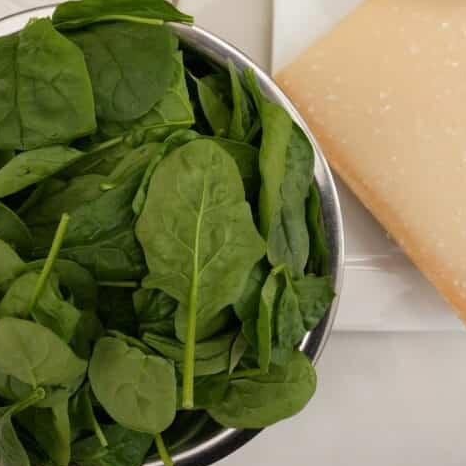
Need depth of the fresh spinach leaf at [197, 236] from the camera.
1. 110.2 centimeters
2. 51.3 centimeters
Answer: 2.
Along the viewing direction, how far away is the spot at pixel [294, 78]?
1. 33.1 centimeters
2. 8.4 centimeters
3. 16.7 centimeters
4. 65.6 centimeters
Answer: 4.
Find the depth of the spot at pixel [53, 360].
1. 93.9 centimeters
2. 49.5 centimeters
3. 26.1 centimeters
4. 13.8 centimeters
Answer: 2.
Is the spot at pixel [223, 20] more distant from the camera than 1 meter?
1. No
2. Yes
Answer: 1.
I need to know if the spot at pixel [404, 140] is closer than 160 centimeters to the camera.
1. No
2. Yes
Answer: 2.
